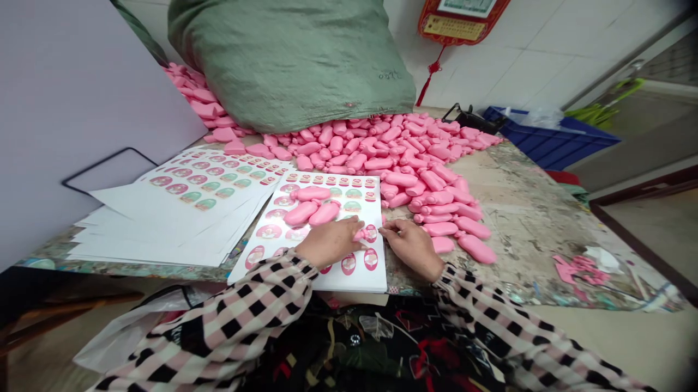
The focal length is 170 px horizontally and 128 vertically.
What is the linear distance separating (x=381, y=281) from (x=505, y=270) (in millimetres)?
262

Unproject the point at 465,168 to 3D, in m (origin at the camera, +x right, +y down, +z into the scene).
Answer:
(0.383, -0.120, 0.584)

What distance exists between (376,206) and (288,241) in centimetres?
20.7

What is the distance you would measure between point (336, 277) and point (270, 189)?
296 mm

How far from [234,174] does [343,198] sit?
30.3cm

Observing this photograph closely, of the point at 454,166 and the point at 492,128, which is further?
the point at 492,128

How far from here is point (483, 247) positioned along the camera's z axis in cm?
34.6

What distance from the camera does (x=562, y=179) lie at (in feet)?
3.829

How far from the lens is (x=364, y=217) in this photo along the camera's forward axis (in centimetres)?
37.2

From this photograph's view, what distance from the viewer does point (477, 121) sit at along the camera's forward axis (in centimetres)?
72.7

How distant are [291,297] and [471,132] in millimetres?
866

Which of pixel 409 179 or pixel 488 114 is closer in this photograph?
pixel 409 179

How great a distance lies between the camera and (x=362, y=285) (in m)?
0.280

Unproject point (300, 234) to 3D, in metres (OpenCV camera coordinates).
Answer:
(-0.102, 0.103, 0.332)

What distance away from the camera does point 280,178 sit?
1.443 feet

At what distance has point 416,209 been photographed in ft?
1.360

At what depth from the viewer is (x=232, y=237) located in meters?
0.335

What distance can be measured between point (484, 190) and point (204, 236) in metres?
0.713

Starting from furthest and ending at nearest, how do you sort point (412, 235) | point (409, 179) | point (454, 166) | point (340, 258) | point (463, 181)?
point (454, 166) > point (463, 181) > point (409, 179) > point (412, 235) > point (340, 258)

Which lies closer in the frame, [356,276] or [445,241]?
[356,276]

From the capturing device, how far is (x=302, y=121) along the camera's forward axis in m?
0.498

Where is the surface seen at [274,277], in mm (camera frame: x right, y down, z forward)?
(-86, 121, 188)

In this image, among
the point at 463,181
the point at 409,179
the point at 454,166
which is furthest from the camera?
the point at 454,166
